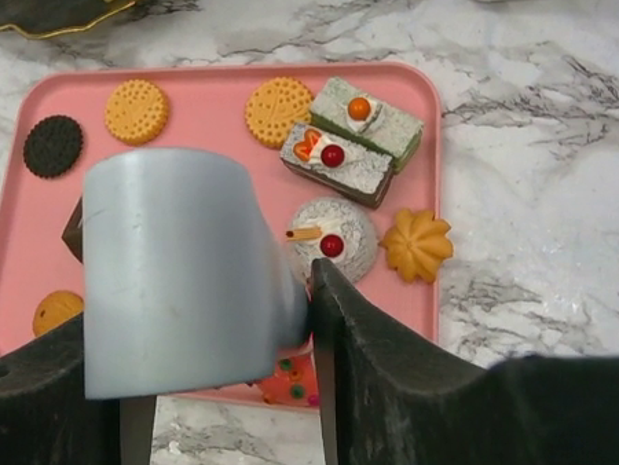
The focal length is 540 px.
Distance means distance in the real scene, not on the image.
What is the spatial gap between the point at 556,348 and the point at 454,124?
0.477 feet

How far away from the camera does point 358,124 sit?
314 mm

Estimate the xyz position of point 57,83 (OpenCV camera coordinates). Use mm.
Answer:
(-194, -115, 393)

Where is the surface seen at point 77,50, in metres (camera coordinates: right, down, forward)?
(-0.184, -0.145, 0.407)

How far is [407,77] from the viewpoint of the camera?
35.4 cm

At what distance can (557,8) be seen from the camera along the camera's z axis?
0.355 meters

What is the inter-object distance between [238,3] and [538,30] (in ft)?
0.687

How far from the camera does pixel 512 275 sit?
1.071ft

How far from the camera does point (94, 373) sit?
78 millimetres

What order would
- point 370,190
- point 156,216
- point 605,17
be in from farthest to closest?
point 605,17 > point 370,190 > point 156,216

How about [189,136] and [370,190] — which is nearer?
[370,190]

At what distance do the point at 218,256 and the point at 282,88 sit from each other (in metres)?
0.291

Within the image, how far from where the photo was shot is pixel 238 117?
37.0cm

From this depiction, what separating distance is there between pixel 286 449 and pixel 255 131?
0.651ft

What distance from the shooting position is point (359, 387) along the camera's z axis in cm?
8.6

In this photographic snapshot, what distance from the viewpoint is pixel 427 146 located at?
0.344m

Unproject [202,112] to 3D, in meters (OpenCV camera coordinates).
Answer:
(-0.076, -0.086, 0.375)

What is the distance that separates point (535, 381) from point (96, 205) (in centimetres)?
6.6

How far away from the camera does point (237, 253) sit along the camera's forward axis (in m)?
0.089

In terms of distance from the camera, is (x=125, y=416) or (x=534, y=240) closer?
(x=125, y=416)

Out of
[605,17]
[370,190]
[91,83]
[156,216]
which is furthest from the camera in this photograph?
[91,83]

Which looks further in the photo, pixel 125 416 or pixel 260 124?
pixel 260 124

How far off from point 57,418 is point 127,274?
0.070 ft
